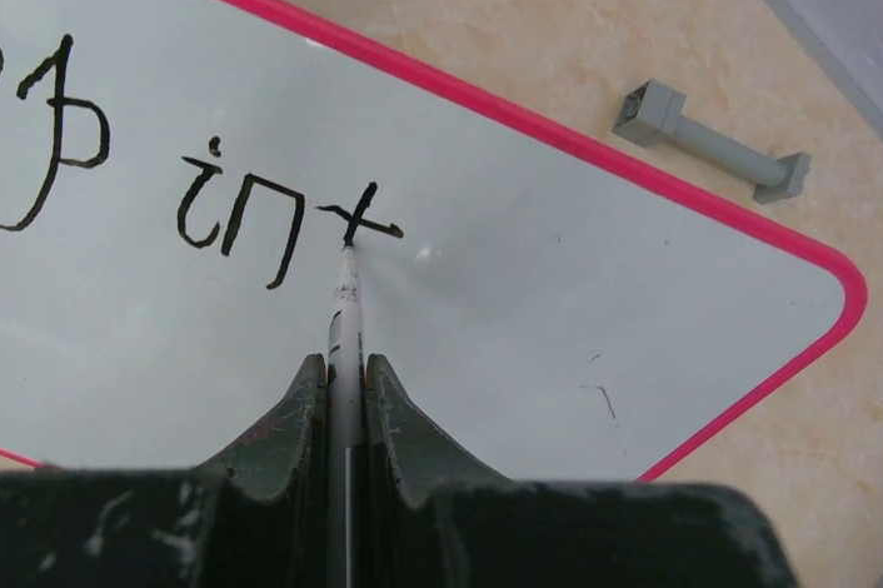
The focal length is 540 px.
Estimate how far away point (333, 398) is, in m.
0.106
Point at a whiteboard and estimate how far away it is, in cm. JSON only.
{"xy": [597, 307], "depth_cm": 18.2}
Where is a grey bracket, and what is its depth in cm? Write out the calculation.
Pixel: (652, 121)
Edge pixels: (624, 101), (802, 188)
Apparent span = √((802 − 624)² + (188 − 101)²) = 198 px
Real span ≈ 14.2 cm
Depth = focal length × real span ÷ apparent span = 540 × 14.2 ÷ 198 = 38.7 cm
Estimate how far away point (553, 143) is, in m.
0.153
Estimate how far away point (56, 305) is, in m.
0.236
